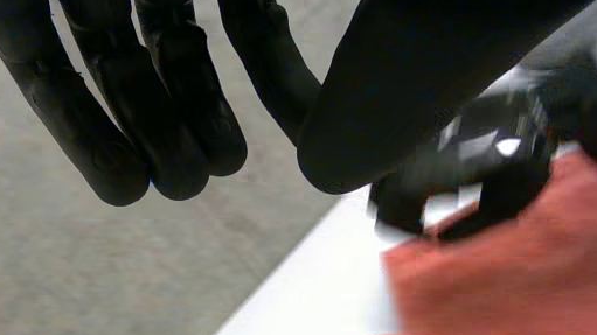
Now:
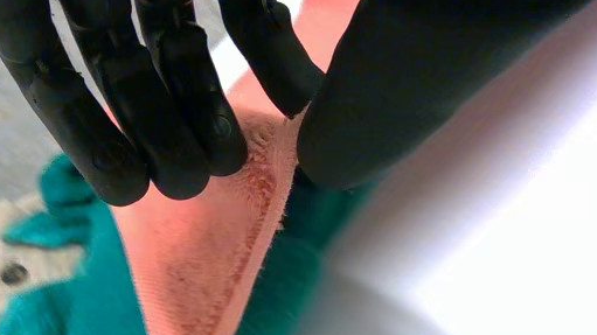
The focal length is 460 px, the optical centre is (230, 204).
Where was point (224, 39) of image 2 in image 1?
[255, 290]
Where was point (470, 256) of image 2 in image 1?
out of view
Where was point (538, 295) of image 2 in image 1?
out of view
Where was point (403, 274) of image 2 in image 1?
out of view
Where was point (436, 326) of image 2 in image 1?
out of view
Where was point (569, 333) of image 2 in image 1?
out of view
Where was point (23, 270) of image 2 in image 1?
out of view
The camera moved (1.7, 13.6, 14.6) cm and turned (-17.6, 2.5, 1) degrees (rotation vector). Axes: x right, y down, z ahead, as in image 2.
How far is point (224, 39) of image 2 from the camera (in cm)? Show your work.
Same point in image 1: (255, 290)
Lens distortion: small
With the camera's turn undone = (255, 290) rotated by (17.6, -2.5, -1) degrees = (235, 147)
Parallax in y = 147 − 39 = 108 px
Pixels from centre = 147 − 204 = -57 px
Depth = (focal length × move down − pixels from centre × move ahead) ÷ parallax = (460 × 13.6 − (-57) × 14.6) ÷ 108 = (6256 − (-832.2)) ÷ 108 = 7088.2 ÷ 108 = 65.6 cm
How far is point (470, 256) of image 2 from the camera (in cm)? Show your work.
Same point in image 1: out of view, so can't triangulate
Depth ≈ 18.6 cm
